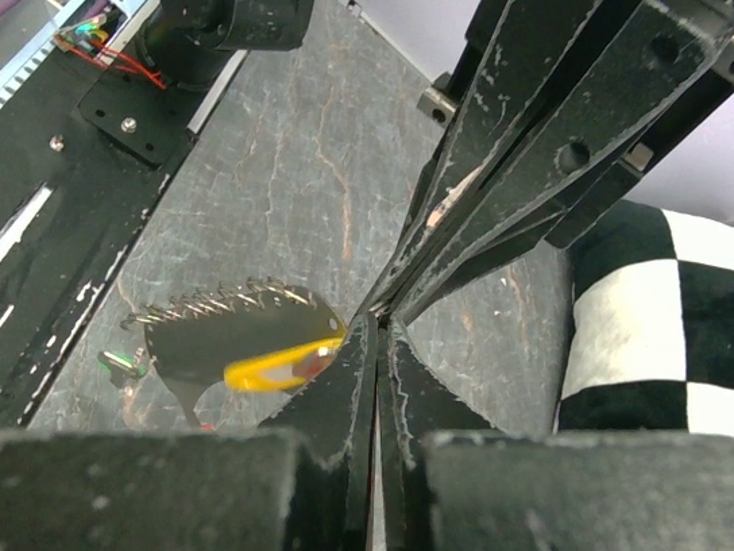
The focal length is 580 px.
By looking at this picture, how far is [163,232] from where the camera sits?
441 millimetres

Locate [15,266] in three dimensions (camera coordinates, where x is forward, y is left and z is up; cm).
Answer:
(36.9, 21.9, 0.6)

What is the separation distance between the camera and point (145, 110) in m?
0.446

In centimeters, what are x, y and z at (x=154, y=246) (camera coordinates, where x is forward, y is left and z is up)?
(43.2, 15.6, 2.1)

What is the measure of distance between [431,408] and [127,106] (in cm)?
42.5

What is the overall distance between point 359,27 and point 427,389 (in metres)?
0.639

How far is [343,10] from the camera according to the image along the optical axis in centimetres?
65.1

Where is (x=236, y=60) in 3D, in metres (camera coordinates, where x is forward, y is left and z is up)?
(0.530, 0.119, 0.197)

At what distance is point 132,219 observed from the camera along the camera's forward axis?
1.397 ft

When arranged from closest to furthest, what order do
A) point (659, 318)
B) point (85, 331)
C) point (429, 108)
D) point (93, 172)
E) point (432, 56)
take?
point (429, 108) → point (85, 331) → point (93, 172) → point (659, 318) → point (432, 56)

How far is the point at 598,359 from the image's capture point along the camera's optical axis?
2.131ft

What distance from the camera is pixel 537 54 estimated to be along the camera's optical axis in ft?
0.482

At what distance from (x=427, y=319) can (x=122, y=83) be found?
34.8 cm

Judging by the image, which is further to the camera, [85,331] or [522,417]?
[522,417]

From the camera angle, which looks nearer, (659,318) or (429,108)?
(429,108)

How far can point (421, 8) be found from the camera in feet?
2.378

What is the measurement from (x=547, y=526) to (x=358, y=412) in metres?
0.057

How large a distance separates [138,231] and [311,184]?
174 mm

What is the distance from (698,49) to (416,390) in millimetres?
103

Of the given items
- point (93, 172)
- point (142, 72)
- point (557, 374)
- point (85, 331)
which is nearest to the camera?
point (85, 331)

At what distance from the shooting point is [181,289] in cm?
43.6

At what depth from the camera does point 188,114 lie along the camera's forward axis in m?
0.471

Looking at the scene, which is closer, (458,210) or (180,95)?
(458,210)
